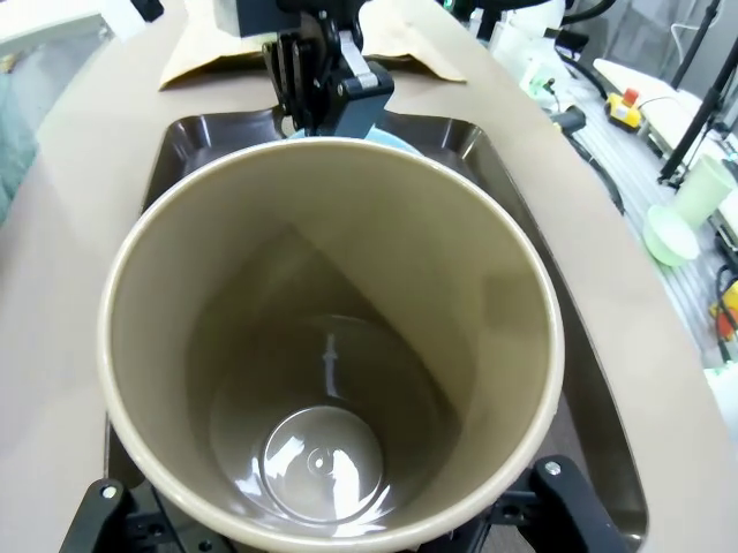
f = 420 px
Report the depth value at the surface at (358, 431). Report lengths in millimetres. 167 millimetres.
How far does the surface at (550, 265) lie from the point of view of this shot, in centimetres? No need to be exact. 28 centimetres or so.
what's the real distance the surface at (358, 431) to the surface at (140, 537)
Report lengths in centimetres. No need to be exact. That's roughly 10 centimetres.
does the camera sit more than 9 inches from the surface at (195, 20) yes
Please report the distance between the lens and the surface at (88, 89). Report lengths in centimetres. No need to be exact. Roughly 39 centimetres.
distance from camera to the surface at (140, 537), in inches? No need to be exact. 3 inches or so.
